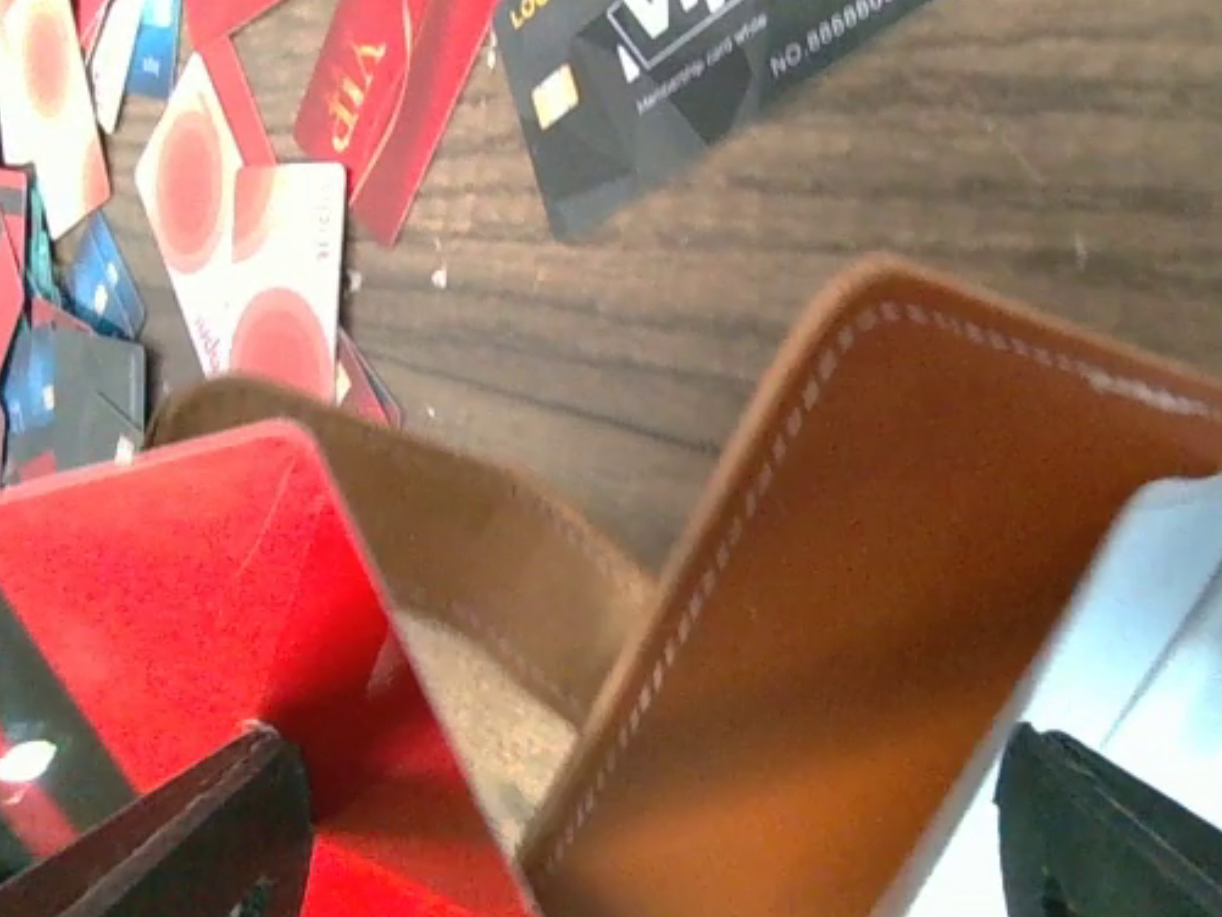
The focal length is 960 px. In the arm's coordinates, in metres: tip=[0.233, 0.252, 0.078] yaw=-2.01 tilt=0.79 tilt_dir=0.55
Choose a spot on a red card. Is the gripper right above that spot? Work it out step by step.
Red card: pixel (154, 593)
Going straight down, the gripper lands at: (931, 660)
Error right in the picture: about -0.031 m
Error up in the picture: about 0.021 m
Picture right, in the arm's axes = (cos(yaw), sin(yaw)) = (cos(-2.01), sin(-2.01)) = (-0.425, -0.905)
Picture up, in the arm's axes = (-sin(yaw), cos(yaw)) = (0.905, -0.425)
Move = error right * picture right + error up * picture up = -0.031 * (-0.425, -0.905) + 0.021 * (0.905, -0.425) = (0.032, 0.019) m
Goal = tip + move = (0.233, 0.252) + (0.032, 0.019) = (0.265, 0.271) m
Distance to move = sqrt(0.032^2 + 0.019^2) = 0.037 m
Lined up (within 0.02 m)? 0.037 >= 0.02, so no
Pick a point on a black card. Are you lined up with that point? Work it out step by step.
Black card: pixel (715, 8)
Going straight down, the gripper lands at: (931, 660)
Error right in the picture: about -0.037 m
Error up in the picture: about 0.107 m
Picture right, in the arm's axes = (cos(yaw), sin(yaw)) = (cos(-2.01), sin(-2.01)) = (-0.425, -0.905)
Picture up, in the arm's axes = (-sin(yaw), cos(yaw)) = (0.905, -0.425)
Move = error right * picture right + error up * picture up = -0.037 * (-0.425, -0.905) + 0.107 * (0.905, -0.425) = (0.113, -0.012) m
Goal = tip + move = (0.233, 0.252) + (0.113, -0.012) = (0.346, 0.240) m
Distance to move = sqrt(0.113^2 + (-0.012)^2) = 0.114 m
Lined up (within 0.02 m)? 0.114 >= 0.02, so no
